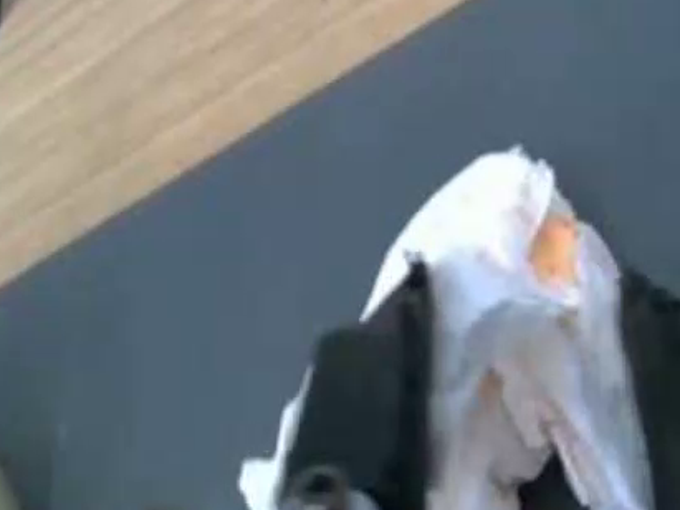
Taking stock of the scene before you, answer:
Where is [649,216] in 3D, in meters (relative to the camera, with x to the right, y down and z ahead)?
(0.061, -0.006, 0.154)

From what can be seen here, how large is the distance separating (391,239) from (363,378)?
0.278 ft

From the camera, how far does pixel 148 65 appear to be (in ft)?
0.880

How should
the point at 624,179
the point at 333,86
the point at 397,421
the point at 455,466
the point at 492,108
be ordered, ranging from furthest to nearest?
the point at 333,86
the point at 492,108
the point at 624,179
the point at 455,466
the point at 397,421

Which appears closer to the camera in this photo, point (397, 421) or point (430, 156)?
point (397, 421)

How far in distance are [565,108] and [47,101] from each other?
180 millimetres

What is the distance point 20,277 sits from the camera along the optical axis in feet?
0.781

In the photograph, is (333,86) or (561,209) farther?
(333,86)

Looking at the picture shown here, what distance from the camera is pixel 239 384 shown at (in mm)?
182

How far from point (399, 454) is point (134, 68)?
0.204 m

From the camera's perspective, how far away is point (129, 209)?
23.2 centimetres

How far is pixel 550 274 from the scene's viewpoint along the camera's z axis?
125mm

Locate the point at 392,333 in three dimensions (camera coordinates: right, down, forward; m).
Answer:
(0.007, 0.008, 0.106)

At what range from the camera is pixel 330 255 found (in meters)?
0.189

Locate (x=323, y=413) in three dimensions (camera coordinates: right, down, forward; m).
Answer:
(-0.002, 0.014, 0.095)

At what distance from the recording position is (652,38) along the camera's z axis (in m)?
0.175

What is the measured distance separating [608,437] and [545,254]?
0.081ft

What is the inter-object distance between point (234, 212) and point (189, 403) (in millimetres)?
42

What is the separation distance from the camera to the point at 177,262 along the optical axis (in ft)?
0.693

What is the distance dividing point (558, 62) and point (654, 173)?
37 mm

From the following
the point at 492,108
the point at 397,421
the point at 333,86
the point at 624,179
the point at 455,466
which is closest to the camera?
the point at 397,421

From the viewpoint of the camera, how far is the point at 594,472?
4.67 inches

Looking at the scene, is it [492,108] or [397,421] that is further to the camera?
[492,108]
